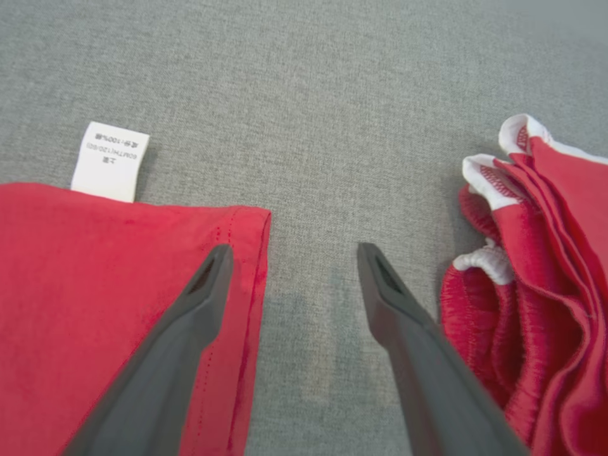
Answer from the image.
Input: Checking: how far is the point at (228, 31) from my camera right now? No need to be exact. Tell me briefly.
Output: The point at (228, 31) sits about 17 cm away.
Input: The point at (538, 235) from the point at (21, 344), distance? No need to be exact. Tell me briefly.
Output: Just about 21 cm.
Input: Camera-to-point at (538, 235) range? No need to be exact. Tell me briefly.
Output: Its depth is about 13 cm.
